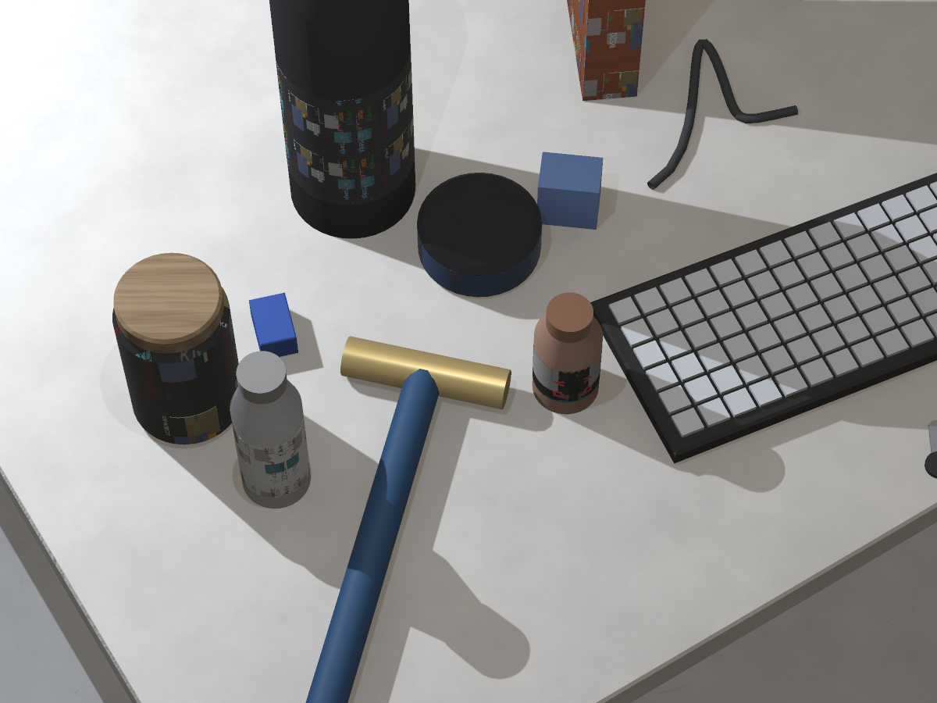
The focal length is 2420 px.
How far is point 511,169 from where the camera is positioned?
67.28 inches

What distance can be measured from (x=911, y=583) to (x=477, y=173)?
1.073 m

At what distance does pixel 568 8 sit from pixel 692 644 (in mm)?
514

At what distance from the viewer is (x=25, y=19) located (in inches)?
70.16

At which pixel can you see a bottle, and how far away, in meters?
(567, 355), 1.546 meters

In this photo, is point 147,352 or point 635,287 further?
point 635,287

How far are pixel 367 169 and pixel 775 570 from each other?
1.237 feet

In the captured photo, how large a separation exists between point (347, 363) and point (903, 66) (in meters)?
0.477

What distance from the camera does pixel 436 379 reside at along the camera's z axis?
1590 mm

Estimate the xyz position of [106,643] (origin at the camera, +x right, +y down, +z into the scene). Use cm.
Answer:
(-22.7, 18.3, 151.6)

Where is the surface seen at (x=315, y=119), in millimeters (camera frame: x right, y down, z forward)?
(-99, -150, 1569)

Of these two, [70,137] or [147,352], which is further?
[70,137]

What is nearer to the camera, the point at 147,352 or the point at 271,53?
the point at 147,352

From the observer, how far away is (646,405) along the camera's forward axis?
1592mm

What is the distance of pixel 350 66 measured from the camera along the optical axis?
4.981 ft

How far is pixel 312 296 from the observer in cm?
165.3

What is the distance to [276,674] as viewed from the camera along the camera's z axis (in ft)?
4.935

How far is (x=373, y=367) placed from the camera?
159.6cm
